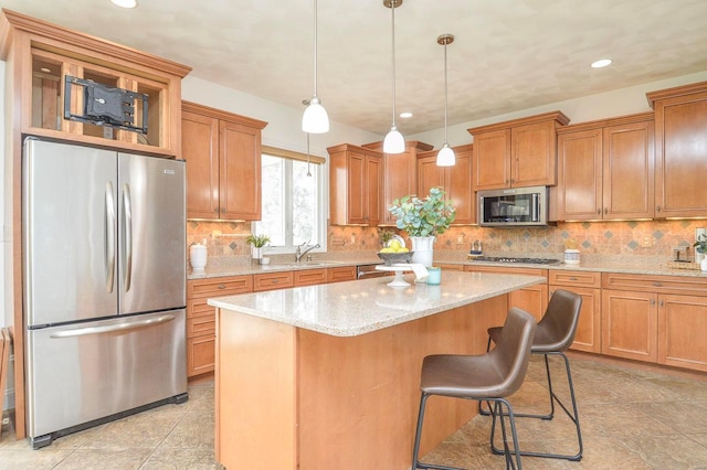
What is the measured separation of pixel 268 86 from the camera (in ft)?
13.1

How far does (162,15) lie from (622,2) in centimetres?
309

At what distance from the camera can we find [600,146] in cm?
401

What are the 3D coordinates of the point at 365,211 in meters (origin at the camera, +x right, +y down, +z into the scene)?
(0.16, -0.32, 5.27)

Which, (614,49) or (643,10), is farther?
(614,49)

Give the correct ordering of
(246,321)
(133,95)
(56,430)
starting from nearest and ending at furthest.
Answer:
(246,321)
(56,430)
(133,95)

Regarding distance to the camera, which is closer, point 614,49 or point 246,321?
point 246,321

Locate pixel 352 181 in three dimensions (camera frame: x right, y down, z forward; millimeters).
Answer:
(-7, -700, 5090)

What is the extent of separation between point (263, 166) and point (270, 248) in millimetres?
955

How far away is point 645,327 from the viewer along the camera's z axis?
3.50 meters

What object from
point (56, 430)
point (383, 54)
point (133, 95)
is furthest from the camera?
point (383, 54)

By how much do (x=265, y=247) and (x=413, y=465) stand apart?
3.08 meters

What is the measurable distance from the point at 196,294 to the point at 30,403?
119 cm

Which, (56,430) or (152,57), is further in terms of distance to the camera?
(152,57)

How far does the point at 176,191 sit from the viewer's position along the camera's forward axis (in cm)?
283

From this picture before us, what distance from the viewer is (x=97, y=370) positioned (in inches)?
96.7

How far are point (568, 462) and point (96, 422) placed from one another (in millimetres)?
2823

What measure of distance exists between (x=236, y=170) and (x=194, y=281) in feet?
3.97

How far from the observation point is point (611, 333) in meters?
3.68

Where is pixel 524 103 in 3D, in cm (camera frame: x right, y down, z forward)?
(199, -154, 454)

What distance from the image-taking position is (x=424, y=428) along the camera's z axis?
2.16 metres

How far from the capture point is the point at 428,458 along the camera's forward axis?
84.5 inches

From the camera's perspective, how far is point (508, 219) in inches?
179
